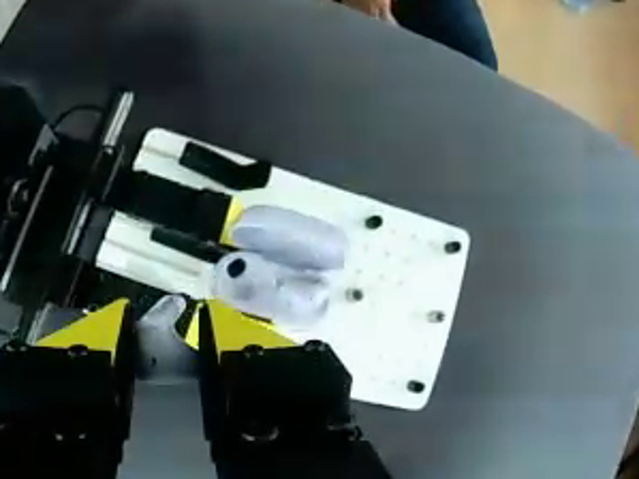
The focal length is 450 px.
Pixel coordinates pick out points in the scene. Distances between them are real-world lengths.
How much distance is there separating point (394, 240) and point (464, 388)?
0.158 m

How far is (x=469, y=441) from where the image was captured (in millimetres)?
389

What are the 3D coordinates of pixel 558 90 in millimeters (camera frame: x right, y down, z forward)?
(941, -476, 1480)

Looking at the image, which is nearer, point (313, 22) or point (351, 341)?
point (351, 341)

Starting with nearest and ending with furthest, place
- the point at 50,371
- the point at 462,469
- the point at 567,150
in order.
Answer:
1. the point at 50,371
2. the point at 462,469
3. the point at 567,150

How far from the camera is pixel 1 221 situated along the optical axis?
13.2 centimetres

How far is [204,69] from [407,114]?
19.3cm

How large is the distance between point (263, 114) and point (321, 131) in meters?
0.053

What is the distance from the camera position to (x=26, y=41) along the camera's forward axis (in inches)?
12.72

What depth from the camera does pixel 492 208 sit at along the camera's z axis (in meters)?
0.423

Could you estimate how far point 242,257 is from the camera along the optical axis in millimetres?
176

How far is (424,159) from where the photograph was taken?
0.409m

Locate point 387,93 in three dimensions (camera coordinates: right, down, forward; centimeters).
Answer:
(6.9, -13.3, 41.0)

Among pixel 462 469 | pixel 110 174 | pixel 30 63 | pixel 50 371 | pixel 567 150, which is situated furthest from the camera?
pixel 567 150

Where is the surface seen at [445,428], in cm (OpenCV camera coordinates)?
(12.6, 17.5, 38.4)

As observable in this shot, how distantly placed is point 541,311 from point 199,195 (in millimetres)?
386

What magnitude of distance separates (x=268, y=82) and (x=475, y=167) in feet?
0.712

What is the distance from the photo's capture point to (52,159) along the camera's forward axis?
0.162 metres

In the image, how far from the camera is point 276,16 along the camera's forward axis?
39.2cm

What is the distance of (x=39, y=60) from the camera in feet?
1.067

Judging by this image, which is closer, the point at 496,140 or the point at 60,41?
the point at 60,41

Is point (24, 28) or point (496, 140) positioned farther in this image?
point (496, 140)

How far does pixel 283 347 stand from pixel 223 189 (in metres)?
0.269
